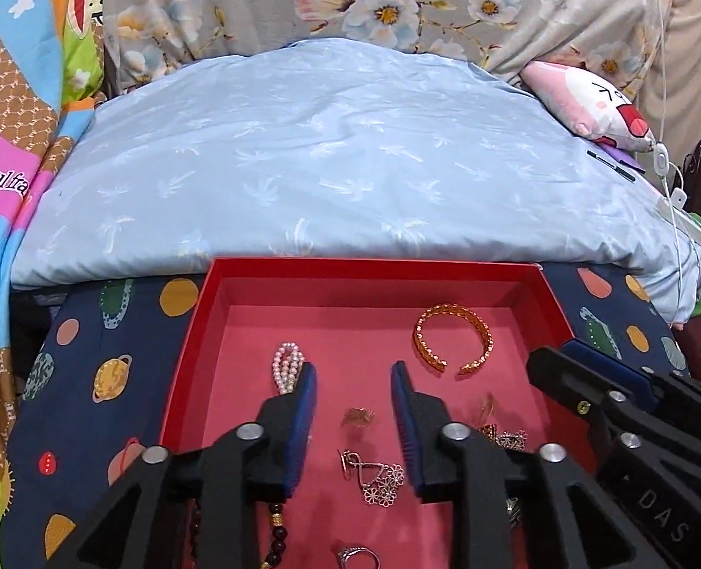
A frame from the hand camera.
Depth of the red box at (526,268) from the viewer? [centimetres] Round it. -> Maybe 22 centimetres.
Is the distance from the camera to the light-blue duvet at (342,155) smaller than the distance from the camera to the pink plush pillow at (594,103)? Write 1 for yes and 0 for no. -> 1
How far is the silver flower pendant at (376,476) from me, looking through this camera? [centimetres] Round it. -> The camera is 16 centimetres from the silver flower pendant at (376,476).
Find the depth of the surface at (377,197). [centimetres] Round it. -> Roughly 29 centimetres from the viewpoint.
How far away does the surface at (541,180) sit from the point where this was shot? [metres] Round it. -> About 0.37 metres.
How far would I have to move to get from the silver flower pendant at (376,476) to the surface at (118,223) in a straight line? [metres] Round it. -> Somewhere around 0.30 metres.
